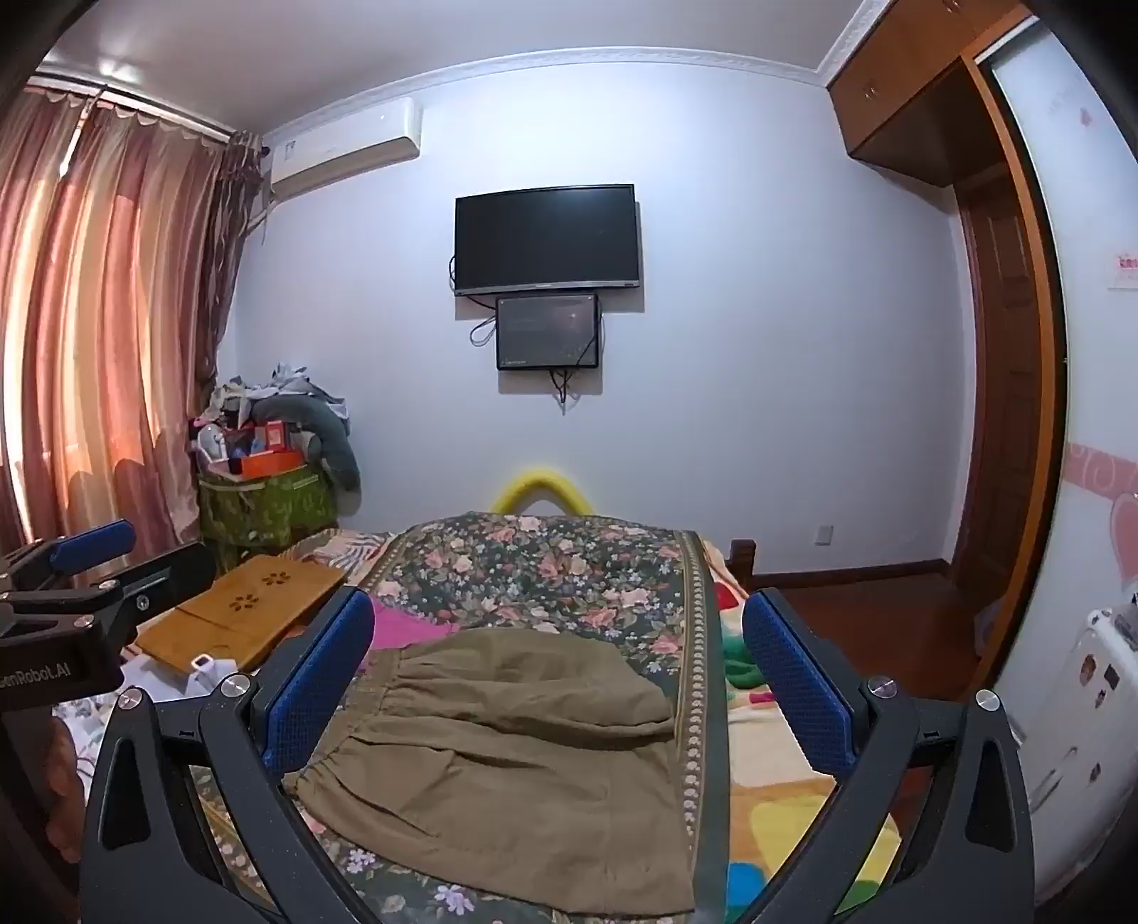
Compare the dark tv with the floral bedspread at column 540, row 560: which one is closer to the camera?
floral bedspread
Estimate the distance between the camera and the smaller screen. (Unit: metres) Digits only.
1.63
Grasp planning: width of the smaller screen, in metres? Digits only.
0.40
